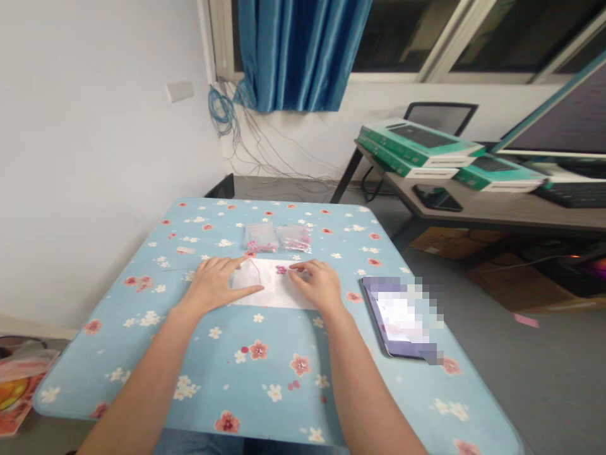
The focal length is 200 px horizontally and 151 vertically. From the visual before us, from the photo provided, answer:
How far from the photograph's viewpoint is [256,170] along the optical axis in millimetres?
2037

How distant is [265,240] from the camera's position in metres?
0.462

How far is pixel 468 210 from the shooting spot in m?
0.617

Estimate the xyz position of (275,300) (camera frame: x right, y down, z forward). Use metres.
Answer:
(-0.052, 0.178, 0.367)

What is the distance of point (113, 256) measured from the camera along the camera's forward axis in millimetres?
532

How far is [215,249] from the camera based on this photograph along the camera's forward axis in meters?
0.436

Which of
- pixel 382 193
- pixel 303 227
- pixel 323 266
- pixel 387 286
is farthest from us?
pixel 382 193

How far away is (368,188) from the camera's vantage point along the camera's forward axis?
211.7 centimetres

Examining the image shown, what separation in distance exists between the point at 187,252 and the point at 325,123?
6.230ft

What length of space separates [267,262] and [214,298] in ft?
0.519

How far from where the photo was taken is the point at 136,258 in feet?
1.219

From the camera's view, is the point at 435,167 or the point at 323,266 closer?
the point at 323,266

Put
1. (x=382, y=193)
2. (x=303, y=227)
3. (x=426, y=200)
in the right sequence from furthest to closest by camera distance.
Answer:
(x=382, y=193) > (x=426, y=200) > (x=303, y=227)

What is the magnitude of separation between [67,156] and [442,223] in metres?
1.081

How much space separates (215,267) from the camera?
0.318 meters

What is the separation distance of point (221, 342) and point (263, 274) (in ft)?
0.546

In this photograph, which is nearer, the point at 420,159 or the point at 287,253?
the point at 287,253

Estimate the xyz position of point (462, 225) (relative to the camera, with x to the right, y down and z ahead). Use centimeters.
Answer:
(41.7, -0.6, 68.6)

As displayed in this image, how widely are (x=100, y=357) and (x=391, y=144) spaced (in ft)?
3.644

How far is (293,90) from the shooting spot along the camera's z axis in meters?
1.453

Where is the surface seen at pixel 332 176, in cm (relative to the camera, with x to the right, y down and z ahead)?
(28.3, -70.6, 225.5)

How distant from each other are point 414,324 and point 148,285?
1.548 ft

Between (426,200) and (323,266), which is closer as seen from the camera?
(323,266)
